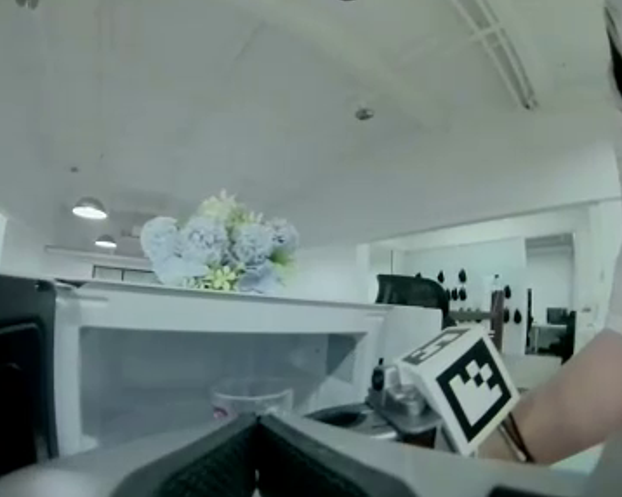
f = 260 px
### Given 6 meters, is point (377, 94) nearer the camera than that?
Yes.

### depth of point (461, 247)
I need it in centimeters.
525.6 centimeters.

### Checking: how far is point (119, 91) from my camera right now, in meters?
2.544 meters.

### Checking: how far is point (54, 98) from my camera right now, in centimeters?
218.1 centimeters.

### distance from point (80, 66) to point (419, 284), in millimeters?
3845 millimeters.

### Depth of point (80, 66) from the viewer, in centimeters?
200.0 centimeters.

